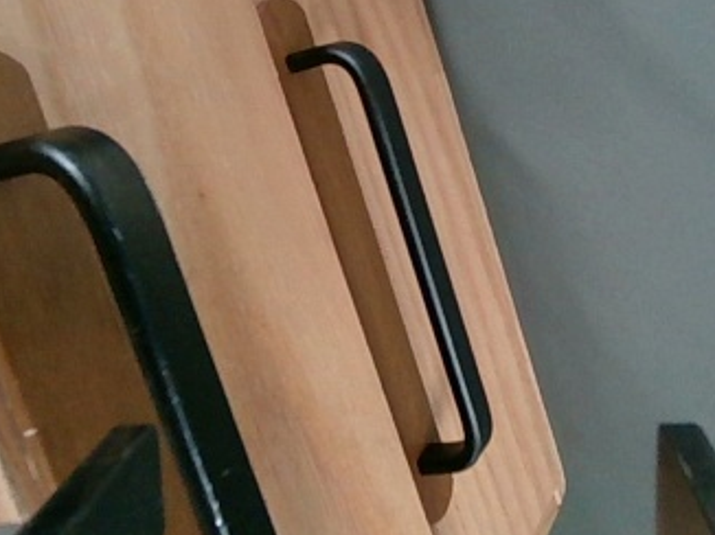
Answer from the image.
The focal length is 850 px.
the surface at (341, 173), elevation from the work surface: 13 centimeters
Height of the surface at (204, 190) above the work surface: 21 centimeters
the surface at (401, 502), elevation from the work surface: 17 centimeters
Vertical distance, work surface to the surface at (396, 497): 17 centimeters
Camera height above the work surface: 39 centimeters
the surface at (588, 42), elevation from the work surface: 0 centimeters
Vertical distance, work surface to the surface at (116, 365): 26 centimeters
